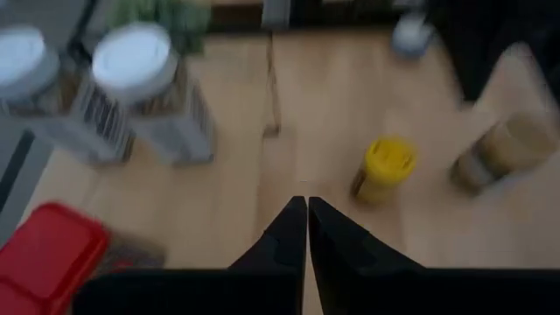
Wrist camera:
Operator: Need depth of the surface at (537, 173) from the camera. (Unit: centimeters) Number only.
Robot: 37.3
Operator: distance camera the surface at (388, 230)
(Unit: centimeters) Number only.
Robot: 35.3
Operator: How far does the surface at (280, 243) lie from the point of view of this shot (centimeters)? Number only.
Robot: 6.8
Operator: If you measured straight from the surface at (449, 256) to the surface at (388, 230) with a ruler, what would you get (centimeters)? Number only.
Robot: 7.4
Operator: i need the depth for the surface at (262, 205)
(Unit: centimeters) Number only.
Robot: 37.7
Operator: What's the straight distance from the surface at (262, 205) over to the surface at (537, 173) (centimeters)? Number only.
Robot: 36.8
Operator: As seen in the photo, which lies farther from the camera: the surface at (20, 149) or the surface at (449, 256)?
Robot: surface at (20, 149)
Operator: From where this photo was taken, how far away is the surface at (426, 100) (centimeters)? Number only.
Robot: 43.5
